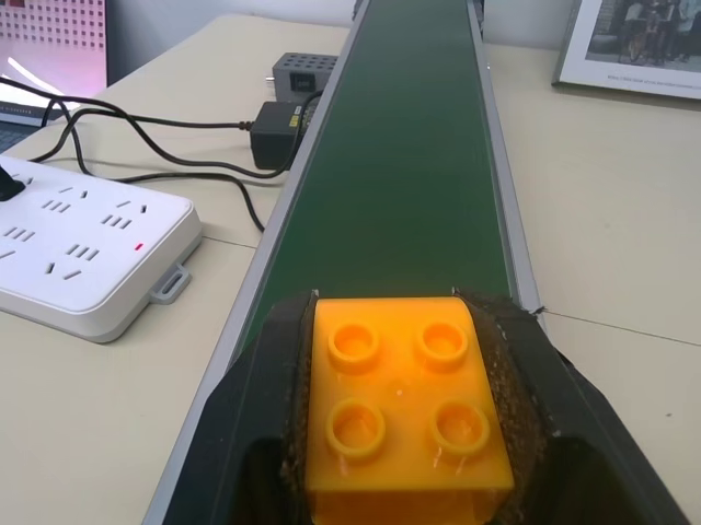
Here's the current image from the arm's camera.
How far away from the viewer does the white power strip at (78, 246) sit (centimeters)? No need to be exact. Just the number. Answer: 23
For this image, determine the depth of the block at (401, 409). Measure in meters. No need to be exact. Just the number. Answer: 0.07
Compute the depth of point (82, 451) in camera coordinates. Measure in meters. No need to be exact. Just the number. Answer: 0.18
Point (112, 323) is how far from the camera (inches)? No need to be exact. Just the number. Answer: 9
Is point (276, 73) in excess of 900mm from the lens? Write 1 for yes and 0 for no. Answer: 0
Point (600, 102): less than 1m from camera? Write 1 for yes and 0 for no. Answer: 1
